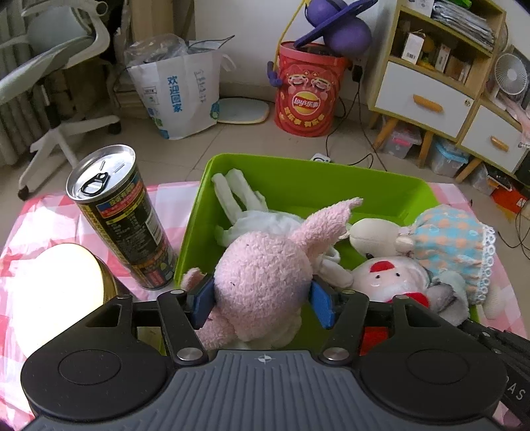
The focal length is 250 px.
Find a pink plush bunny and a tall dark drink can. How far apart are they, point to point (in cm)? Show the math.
Pink plush bunny: pixel (265, 265), depth ≈ 12.7 cm
Tall dark drink can: pixel (123, 215), depth ≈ 14.1 cm
Difference in the image plane ≈ 9.5 cm
Depth difference = 14.1 - 12.7 = 1.4 cm
Distance = √(difference in the image plane² + depth difference²) = √(9.5² + 1.4²) = 9.6 cm
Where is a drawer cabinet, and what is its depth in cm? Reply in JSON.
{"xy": [439, 86], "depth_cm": 57.7}
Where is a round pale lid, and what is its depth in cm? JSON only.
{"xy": [56, 292], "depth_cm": 10.1}
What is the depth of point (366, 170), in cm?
24.1
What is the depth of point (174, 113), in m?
0.815
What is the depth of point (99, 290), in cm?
10.6
